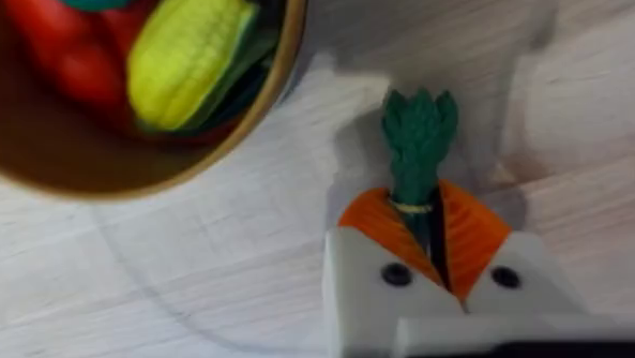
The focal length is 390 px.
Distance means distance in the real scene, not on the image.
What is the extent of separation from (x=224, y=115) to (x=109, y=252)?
0.15m

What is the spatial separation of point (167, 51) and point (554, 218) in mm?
203

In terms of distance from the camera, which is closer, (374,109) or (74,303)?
(374,109)

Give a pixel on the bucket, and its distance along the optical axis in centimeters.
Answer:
[138,177], 13.9 centimeters

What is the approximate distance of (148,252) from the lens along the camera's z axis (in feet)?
0.79

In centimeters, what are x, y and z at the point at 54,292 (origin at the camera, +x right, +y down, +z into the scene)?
(-17.5, 7.5, 25.8)

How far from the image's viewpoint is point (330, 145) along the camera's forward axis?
212 mm

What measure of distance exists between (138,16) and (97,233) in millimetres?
149

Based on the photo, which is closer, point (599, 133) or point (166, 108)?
point (166, 108)

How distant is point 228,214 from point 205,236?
0.02 m

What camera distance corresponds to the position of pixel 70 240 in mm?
246

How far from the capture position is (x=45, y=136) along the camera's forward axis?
0.497 feet

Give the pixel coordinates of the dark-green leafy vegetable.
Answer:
[418,133]

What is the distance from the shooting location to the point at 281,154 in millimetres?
216

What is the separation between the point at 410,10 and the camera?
0.19 metres

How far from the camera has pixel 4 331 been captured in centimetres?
27.1

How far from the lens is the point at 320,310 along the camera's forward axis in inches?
9.40

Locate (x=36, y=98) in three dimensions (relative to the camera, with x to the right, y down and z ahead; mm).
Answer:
(-117, -34, 162)

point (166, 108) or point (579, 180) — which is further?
point (579, 180)
